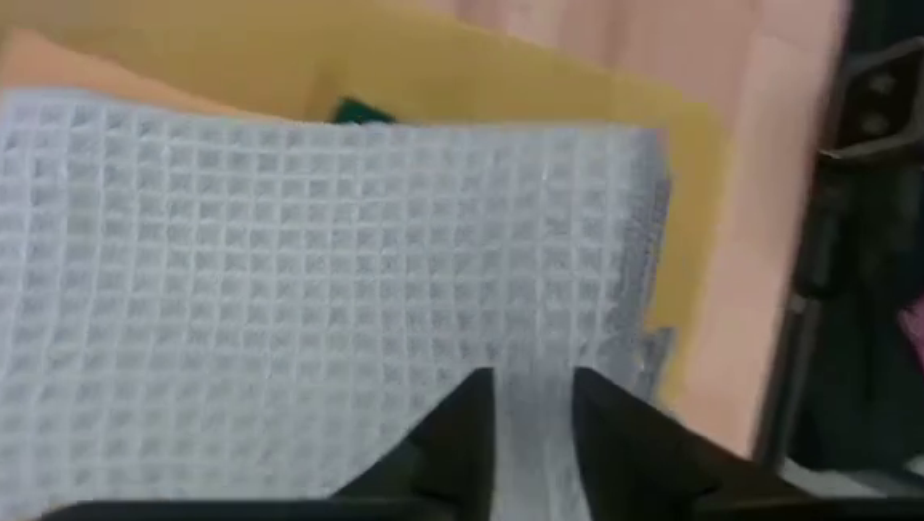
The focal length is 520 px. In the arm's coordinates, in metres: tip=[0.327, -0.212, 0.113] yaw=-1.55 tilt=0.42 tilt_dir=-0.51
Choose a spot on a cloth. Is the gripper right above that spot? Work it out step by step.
Cloth: at (247, 281)
Going straight down, the gripper lands at: (448, 343)
Gap right in the image ≈ -0.063 m
Gap up in the image ≈ 0.023 m
Image right, in the arm's axes = (cos(yaw), sin(yaw)) = (cos(-1.55), sin(-1.55)) = (0.021, -1.000)
Image up, in the arm's axes = (-sin(yaw), cos(yaw)) = (1.000, 0.021)
Move = gap right · image right + gap up · image up = -0.063 · (0.021, -1.000) + 0.023 · (1.000, 0.021) = (0.022, 0.063) m
Target = tip + move = (0.327, -0.212) + (0.022, 0.063) = (0.349, -0.149) m
Length of the move = √(0.022² + 0.063²) = 0.067 m
Lined up (within 0.02 m)? 0.067 ≥ 0.02, so no
